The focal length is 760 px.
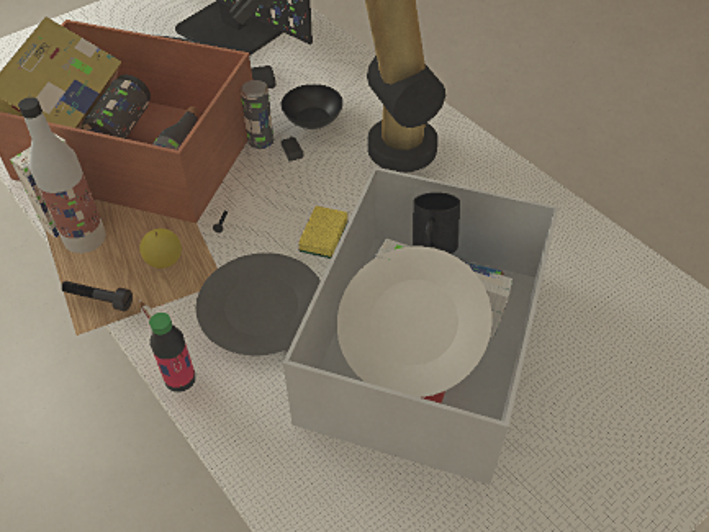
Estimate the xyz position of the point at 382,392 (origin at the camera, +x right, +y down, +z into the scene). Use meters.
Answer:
(0.036, 0.162, 0.968)

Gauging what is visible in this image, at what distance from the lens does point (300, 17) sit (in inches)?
62.97

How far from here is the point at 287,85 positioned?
166.1 centimetres

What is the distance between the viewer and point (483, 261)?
51.70 inches

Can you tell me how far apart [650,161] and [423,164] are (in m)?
1.251

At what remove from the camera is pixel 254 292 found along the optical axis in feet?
4.212

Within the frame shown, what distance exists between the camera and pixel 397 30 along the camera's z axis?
1.256 m

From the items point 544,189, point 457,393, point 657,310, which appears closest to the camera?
point 457,393

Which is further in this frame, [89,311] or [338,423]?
[89,311]

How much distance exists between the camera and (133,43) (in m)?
1.514

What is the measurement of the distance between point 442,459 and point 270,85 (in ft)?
3.092

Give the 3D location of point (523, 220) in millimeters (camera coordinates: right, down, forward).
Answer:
(269, -73, 1213)

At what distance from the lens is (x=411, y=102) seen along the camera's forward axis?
1.358m

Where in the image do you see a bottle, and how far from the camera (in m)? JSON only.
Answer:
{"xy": [171, 354], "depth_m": 1.086}

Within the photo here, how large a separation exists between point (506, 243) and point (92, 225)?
0.715 metres

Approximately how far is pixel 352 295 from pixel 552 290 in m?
0.385

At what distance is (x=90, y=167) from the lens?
136.9 centimetres

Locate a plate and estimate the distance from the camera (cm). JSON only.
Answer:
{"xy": [415, 321], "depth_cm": 107.9}

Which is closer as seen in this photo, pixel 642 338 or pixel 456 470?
pixel 456 470

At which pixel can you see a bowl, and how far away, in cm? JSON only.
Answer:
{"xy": [311, 105], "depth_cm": 160.5}
